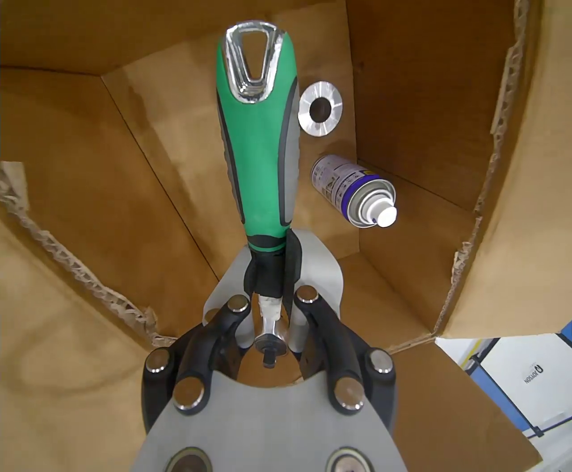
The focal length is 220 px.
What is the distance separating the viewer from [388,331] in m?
0.225

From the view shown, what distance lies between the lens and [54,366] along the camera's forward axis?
4.07 inches

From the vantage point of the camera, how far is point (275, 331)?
0.416 ft

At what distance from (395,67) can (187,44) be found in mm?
169

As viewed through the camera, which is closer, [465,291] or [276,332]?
[276,332]

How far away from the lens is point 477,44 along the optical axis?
0.093 metres

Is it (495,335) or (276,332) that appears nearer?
(276,332)

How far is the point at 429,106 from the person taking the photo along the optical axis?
0.445 feet

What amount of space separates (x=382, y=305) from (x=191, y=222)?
0.804ft

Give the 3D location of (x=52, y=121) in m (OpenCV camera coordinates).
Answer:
(-0.128, -0.068, 0.110)

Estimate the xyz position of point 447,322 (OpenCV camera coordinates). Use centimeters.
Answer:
(15.8, 7.7, 19.9)

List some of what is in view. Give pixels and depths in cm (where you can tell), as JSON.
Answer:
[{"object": "shiny metal ring", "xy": [320, 114]}, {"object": "blue-and-white spray can", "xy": [353, 191], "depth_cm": 17.6}]

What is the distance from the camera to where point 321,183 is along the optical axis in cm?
22.4

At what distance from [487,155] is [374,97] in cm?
11.3

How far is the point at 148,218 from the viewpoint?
0.185 meters

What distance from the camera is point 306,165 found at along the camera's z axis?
247 millimetres

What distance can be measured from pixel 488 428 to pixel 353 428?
19.8cm

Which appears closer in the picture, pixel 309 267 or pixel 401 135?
pixel 309 267
